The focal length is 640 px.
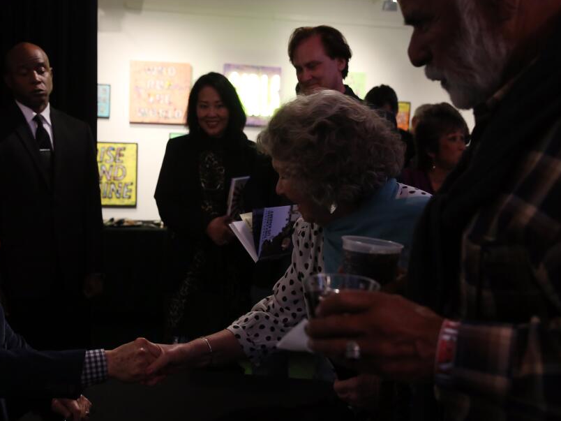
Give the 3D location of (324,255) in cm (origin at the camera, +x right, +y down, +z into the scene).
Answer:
(13, 13, 184)

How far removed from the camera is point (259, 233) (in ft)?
7.94

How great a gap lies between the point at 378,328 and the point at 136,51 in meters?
7.22

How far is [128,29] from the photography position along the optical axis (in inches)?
295

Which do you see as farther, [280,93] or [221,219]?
[280,93]

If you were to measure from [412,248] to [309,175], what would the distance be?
704 mm

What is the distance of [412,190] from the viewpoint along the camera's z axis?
75.2 inches

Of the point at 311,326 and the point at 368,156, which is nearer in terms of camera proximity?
the point at 311,326

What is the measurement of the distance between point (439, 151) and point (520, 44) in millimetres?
2615

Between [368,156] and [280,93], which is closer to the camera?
[368,156]

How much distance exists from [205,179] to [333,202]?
5.52 feet

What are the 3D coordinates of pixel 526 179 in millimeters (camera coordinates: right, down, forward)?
(335, -42, 907)

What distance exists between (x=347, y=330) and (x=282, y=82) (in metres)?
7.45

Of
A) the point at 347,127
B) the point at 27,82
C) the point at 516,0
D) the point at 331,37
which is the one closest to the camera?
the point at 516,0

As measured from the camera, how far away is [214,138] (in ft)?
11.3

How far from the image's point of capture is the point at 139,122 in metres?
7.63

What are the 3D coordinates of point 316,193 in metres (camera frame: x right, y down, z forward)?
(0.10, -0.05, 1.77)

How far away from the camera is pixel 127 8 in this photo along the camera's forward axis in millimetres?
7486

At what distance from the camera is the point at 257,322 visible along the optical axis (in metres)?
1.95

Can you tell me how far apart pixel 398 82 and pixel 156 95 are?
3.18 m

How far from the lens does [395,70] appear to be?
8.56 metres

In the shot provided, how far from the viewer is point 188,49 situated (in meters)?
7.73

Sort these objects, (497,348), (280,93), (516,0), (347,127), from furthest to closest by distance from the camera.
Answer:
(280,93) > (347,127) > (516,0) > (497,348)
